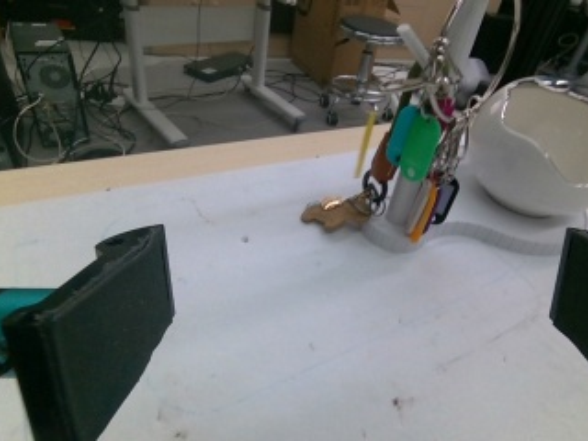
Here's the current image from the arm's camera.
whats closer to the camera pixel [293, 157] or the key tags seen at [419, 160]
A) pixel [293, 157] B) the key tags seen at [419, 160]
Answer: B
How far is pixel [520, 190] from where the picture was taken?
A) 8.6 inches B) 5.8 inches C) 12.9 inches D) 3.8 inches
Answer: C
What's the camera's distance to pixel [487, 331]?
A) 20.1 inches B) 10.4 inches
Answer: B
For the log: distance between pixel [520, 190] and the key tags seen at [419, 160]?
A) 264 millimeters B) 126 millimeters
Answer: B
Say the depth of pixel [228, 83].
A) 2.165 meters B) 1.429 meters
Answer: A
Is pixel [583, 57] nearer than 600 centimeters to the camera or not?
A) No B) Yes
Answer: B
